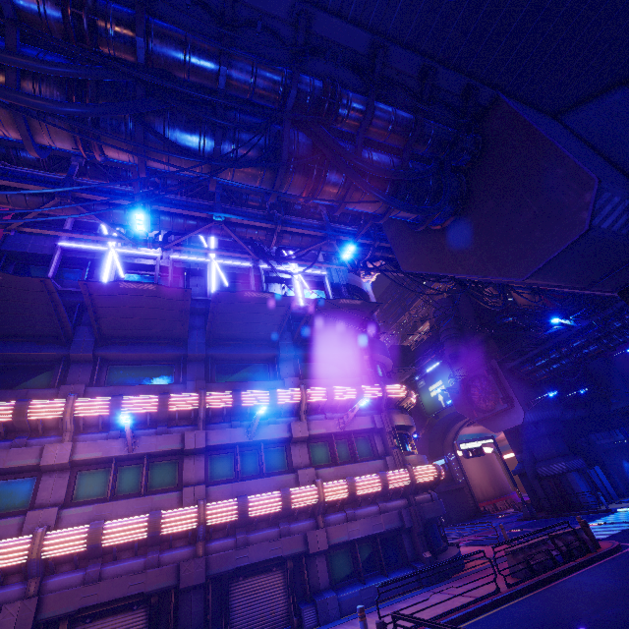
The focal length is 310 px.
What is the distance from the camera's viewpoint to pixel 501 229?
868 cm

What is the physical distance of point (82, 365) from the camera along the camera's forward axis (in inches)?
580

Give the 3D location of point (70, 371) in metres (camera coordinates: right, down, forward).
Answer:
(-11.19, 2.59, 14.41)

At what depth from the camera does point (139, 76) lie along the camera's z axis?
230 inches

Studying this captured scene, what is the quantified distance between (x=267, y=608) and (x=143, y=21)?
18073mm

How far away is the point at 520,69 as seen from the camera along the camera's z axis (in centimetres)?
891

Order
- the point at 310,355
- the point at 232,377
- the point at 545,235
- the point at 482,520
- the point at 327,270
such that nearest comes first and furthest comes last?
the point at 545,235 → the point at 232,377 → the point at 310,355 → the point at 327,270 → the point at 482,520

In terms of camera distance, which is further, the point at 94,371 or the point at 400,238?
the point at 94,371

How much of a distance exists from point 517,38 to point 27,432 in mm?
21103

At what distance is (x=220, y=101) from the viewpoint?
636 centimetres

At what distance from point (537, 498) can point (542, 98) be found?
1442 inches

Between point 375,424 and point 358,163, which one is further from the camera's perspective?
point 375,424

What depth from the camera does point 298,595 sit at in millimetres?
12742

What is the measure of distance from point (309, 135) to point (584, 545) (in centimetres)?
1954

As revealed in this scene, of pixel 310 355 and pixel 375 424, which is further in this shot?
pixel 310 355

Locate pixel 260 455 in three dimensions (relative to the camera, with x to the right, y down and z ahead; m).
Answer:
(-2.59, 6.81, 15.18)

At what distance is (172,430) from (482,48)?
17533 mm

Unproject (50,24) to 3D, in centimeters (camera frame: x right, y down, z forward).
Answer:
(-470, -517, 560)

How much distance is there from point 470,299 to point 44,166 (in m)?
46.0

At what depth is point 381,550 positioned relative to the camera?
1438cm

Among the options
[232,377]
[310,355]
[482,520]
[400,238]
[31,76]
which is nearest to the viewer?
[31,76]

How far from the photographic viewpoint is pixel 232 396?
15.4 meters

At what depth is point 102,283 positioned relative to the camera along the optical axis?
12.5 m
